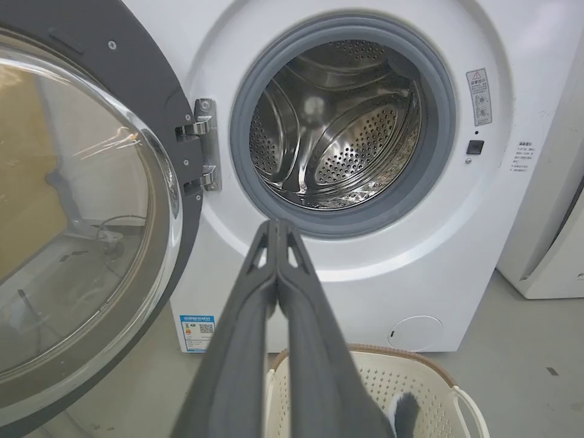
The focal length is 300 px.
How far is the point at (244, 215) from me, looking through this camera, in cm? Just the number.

50.1

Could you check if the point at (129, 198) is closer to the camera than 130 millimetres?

No.

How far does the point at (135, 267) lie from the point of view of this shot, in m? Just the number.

0.347

